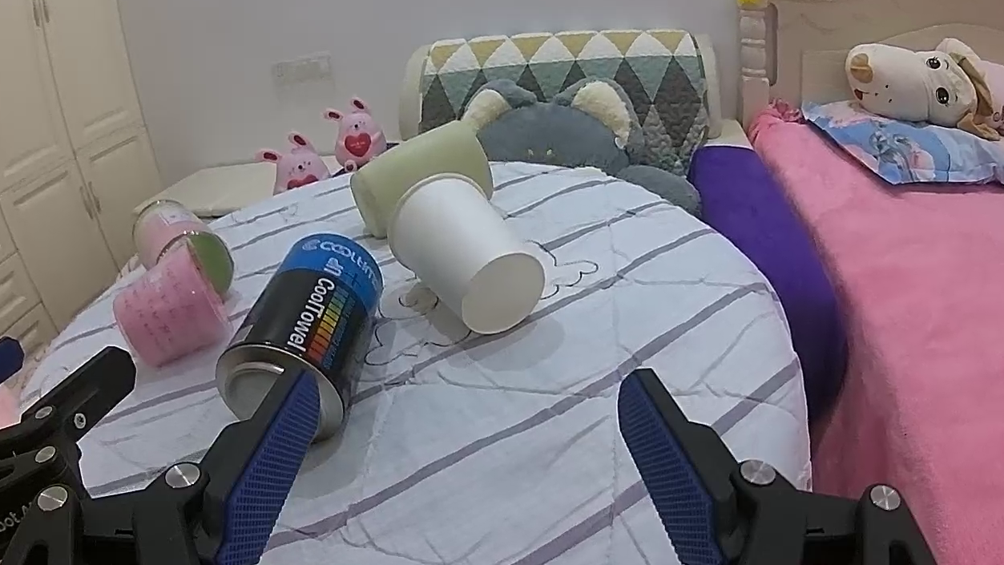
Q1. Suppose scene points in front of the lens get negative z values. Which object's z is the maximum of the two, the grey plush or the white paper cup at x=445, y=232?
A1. the white paper cup

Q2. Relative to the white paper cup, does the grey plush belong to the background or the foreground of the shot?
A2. the background

